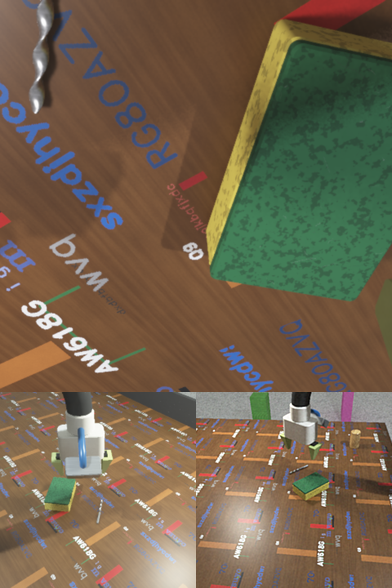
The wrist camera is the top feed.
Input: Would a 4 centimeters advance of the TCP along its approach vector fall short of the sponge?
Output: yes
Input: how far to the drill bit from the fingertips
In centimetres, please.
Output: 11.0 centimeters
